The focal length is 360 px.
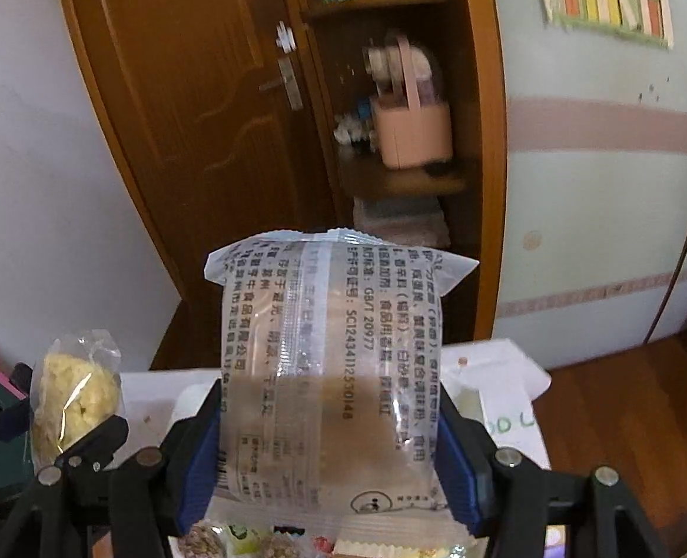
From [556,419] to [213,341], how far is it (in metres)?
1.395

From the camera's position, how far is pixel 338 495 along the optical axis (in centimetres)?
9.0

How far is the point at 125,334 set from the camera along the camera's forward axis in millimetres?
1219

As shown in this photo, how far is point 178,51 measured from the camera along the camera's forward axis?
1.009m

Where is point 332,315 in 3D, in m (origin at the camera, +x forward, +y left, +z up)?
(0.099, 0.003, -0.010)

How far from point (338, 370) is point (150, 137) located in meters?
1.475

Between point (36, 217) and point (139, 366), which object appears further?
point (139, 366)

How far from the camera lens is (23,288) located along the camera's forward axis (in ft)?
2.428

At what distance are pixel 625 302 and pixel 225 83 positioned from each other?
1553 millimetres

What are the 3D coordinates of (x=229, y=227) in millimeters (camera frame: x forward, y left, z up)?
(1474, 486, 222)

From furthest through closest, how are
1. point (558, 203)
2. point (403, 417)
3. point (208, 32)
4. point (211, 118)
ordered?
point (211, 118) → point (208, 32) → point (558, 203) → point (403, 417)

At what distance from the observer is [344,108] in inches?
45.71

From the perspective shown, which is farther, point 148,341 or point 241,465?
point 148,341

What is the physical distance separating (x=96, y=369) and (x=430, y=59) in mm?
836

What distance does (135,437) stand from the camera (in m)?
0.408

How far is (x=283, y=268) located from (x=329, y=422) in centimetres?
4.7

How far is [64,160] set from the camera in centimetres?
93.7

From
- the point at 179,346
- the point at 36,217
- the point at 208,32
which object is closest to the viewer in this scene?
the point at 36,217

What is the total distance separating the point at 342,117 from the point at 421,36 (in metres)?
0.472

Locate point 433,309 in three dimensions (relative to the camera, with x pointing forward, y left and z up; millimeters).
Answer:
(100, -26, -9)

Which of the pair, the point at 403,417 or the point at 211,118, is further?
the point at 211,118

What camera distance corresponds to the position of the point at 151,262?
146.5 cm

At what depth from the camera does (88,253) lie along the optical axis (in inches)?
41.69
